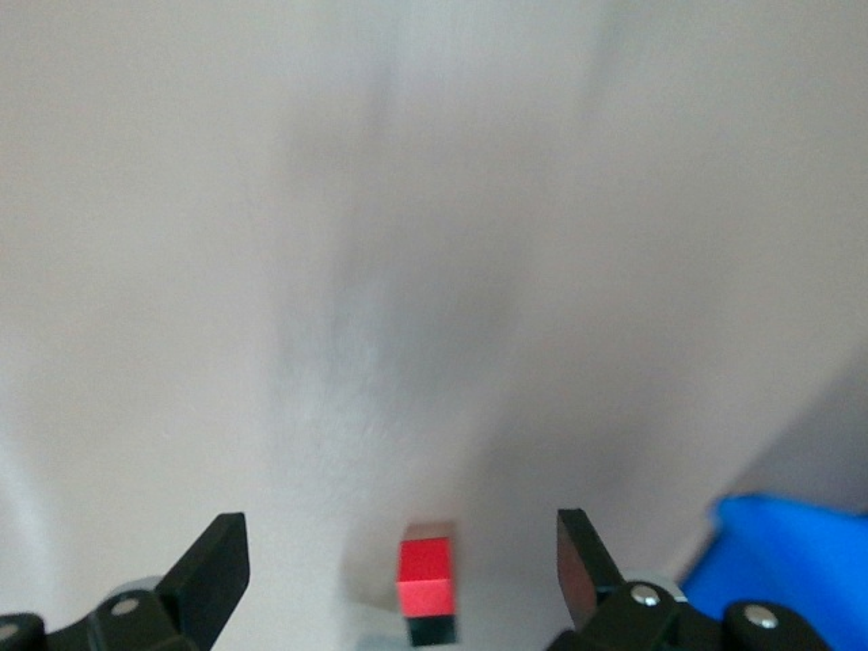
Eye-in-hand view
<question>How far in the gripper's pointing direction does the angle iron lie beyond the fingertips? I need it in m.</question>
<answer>I don't see an angle iron.</answer>
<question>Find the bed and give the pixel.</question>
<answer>I don't see a bed.</answer>
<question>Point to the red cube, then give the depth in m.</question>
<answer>x=423, y=575, 0.360 metres</answer>
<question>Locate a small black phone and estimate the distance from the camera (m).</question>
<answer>I can't see the small black phone here.</answer>
